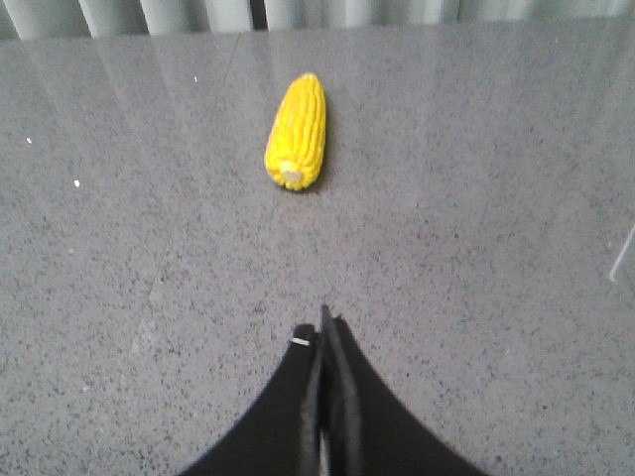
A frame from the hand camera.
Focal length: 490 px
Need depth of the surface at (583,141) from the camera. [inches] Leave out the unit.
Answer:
18.7
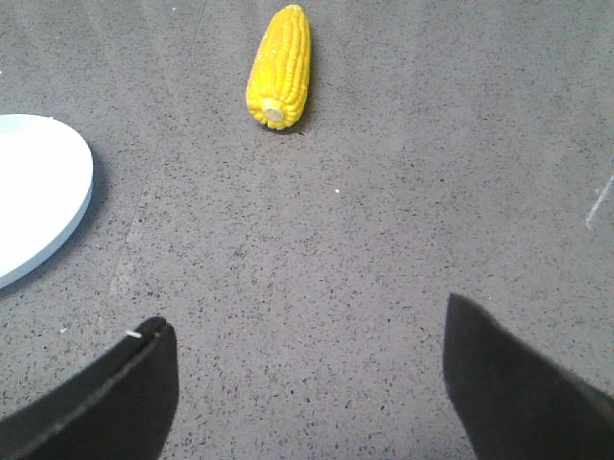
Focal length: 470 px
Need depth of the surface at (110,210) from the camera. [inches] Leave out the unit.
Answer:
14.4
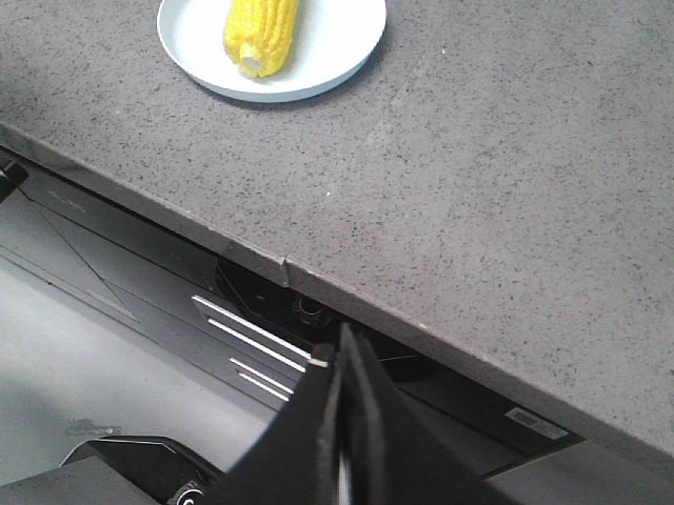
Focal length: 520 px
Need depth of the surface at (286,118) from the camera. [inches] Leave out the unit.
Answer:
15.5
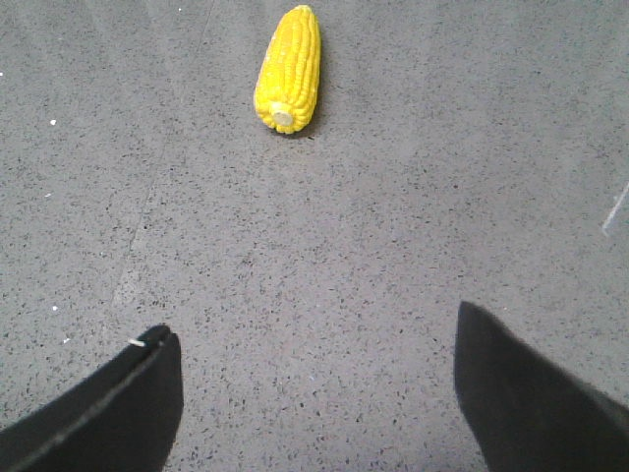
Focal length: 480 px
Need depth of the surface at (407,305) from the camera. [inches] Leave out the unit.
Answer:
12.2
